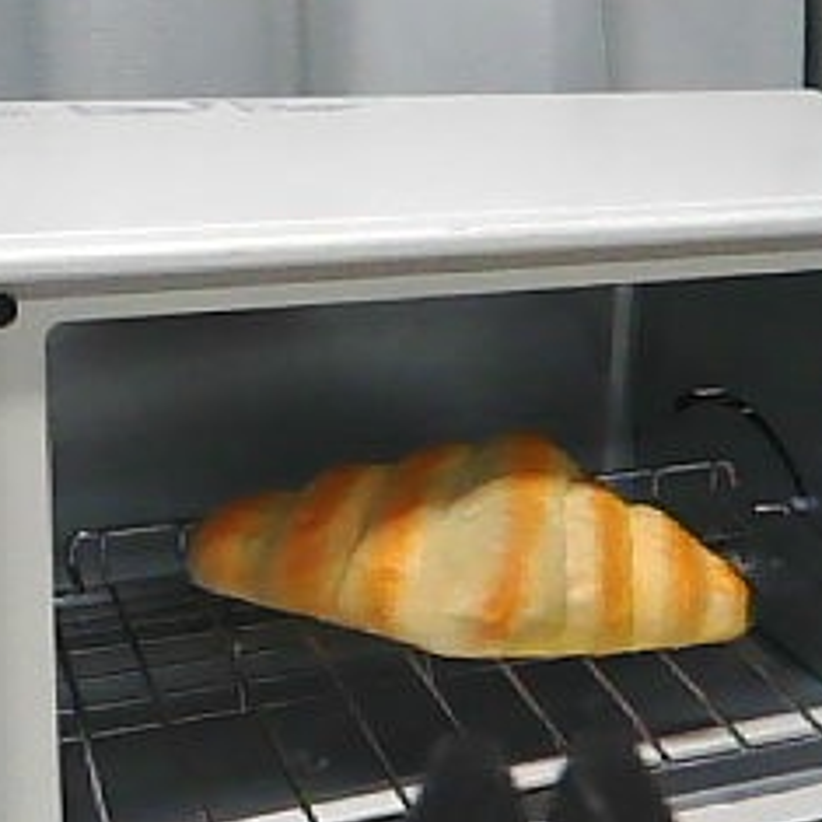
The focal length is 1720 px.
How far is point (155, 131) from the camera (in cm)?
51.4
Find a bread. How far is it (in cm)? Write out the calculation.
Location: (470, 550)
Endpoints: (183, 547), (711, 547)
Apparent size = 711 − 183 = 528 px
Real size ≈ 14.6 cm
Distance = focal length × real size / apparent size = 1720 × 14.6 / 528 = 47.6 cm
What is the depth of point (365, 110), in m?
0.569
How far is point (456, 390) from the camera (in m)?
0.666
